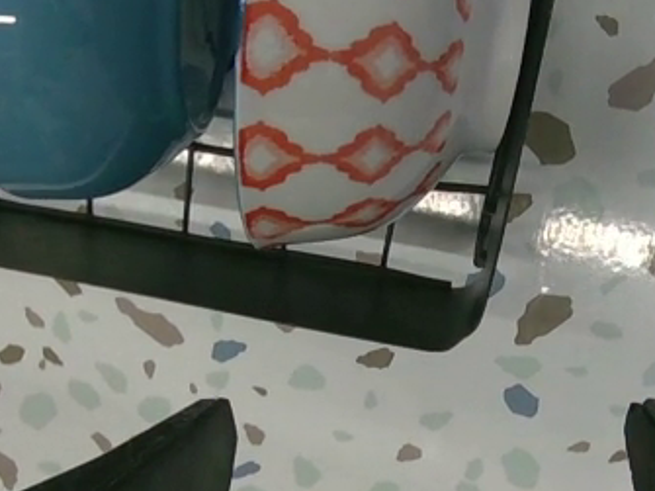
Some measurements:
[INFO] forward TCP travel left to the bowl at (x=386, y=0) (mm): 62
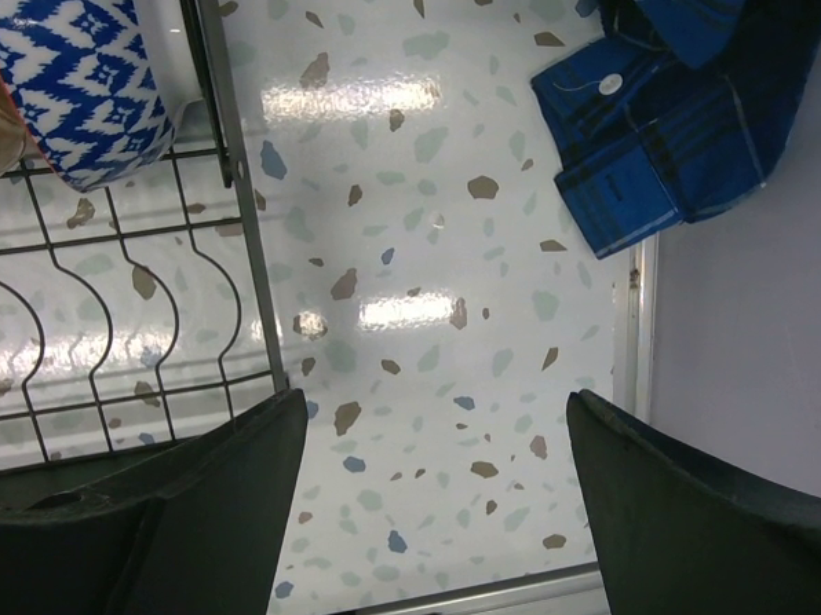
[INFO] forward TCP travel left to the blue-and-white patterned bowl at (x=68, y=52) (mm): 103
